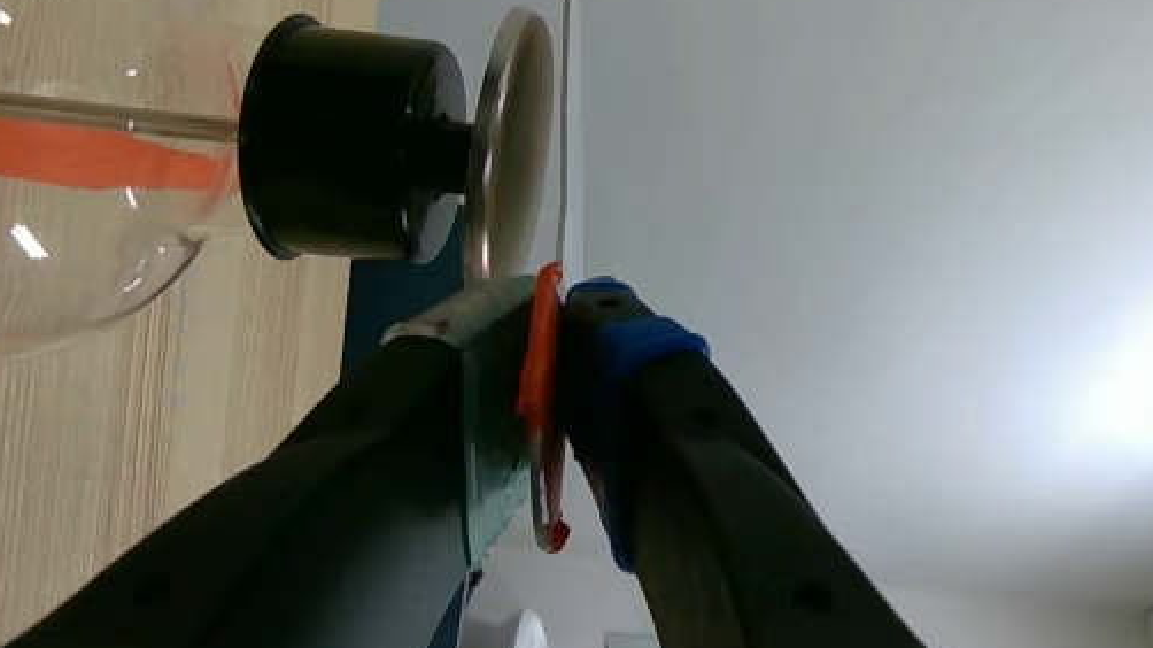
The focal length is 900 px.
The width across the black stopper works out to 3 centimetres.
